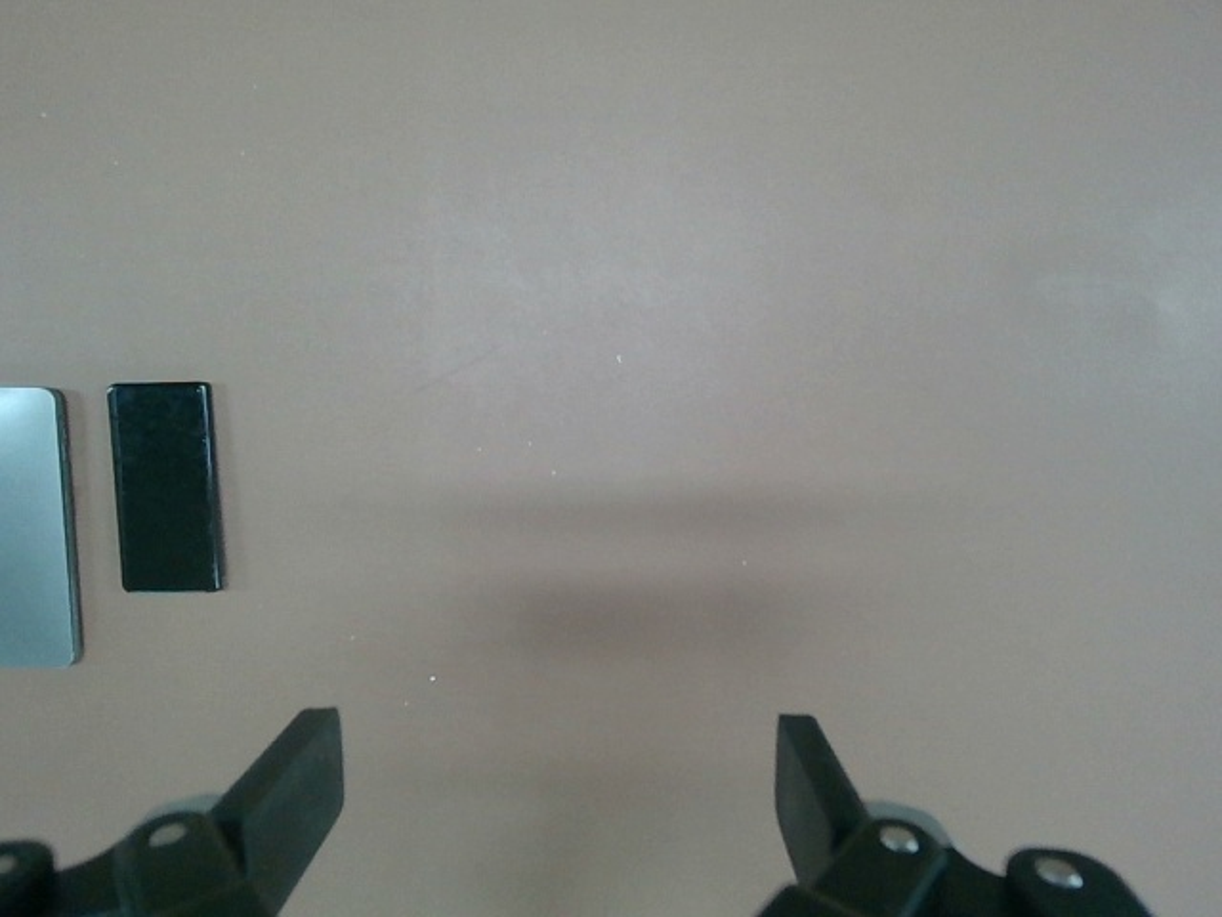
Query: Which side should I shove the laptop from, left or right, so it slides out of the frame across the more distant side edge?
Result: left
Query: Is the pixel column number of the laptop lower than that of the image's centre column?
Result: yes
